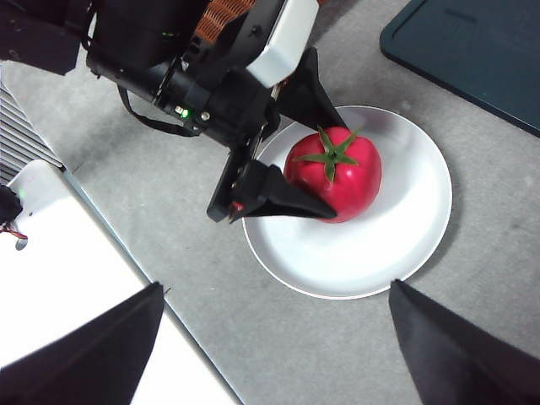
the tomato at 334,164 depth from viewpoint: 0.28 metres.
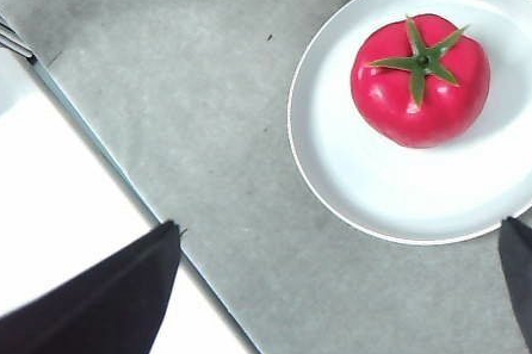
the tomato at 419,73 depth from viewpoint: 0.29 metres.
